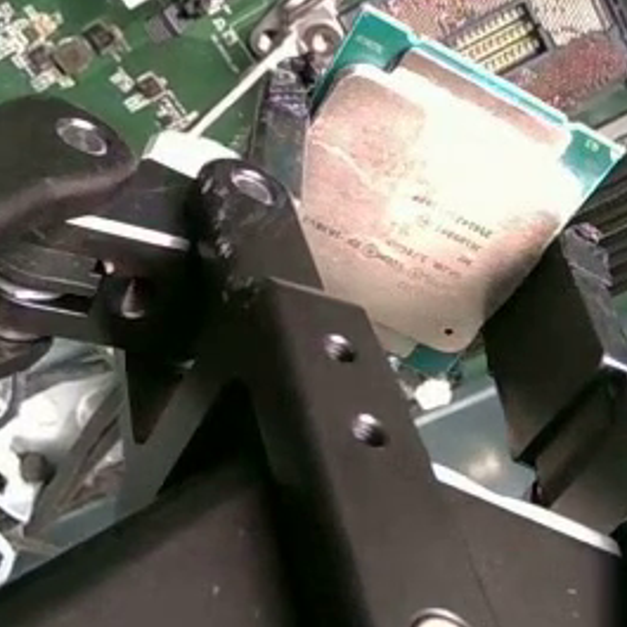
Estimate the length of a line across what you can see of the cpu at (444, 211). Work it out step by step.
Real span ≈ 4.1 cm
Edge pixels: (305, 131), (533, 262)
Span in pixels = √((533 − 305)² + (262 − 131)²) = 263 px
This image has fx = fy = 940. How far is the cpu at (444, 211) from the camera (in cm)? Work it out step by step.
Depth = focal length × real span ÷ span in pixels = 940 × 4.1 ÷ 263 = 14.7 cm
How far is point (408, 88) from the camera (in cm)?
13.9
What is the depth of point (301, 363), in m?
0.084
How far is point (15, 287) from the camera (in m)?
0.110
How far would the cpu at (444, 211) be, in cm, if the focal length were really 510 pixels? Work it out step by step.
Depth = focal length × real span ÷ span in pixels = 510 × 4.1 ÷ 263 = 8.0 cm
